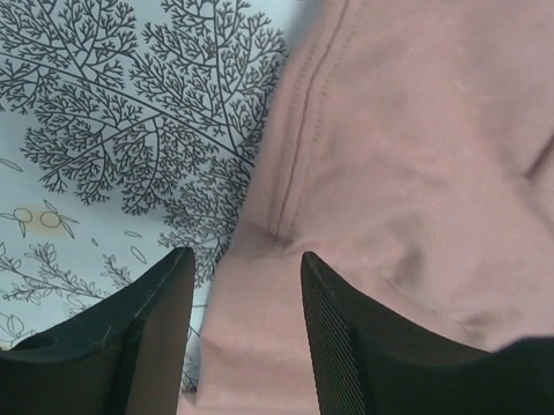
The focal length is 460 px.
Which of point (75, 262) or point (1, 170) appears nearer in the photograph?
point (1, 170)

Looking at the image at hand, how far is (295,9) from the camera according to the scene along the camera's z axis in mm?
124

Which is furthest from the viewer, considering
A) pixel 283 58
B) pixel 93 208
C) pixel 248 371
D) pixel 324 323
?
pixel 248 371

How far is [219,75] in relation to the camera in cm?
13.2

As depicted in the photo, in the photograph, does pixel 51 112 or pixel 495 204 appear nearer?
pixel 51 112

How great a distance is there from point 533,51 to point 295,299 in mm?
118

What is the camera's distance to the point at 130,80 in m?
0.129

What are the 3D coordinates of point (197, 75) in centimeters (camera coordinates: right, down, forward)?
(-2.3, -3.9, 13.1)

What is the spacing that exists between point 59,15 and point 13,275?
0.325ft

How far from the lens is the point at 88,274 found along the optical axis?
167 millimetres

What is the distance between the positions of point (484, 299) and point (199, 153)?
130 millimetres

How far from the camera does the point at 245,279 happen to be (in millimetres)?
176

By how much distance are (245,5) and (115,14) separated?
35 millimetres

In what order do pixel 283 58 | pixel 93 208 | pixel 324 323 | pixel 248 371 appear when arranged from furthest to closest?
pixel 248 371, pixel 93 208, pixel 283 58, pixel 324 323

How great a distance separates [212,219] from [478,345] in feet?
0.435

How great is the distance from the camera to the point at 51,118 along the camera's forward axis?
0.133 metres

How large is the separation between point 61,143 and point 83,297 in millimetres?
67

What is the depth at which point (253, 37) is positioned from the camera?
0.127 m

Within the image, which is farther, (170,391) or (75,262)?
(75,262)

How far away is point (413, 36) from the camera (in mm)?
130

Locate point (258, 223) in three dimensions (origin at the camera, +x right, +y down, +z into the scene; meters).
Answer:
(-0.007, 0.006, 0.160)

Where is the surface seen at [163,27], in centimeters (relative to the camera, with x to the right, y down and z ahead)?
(-3.1, -5.0, 12.2)

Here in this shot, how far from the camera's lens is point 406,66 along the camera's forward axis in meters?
0.135
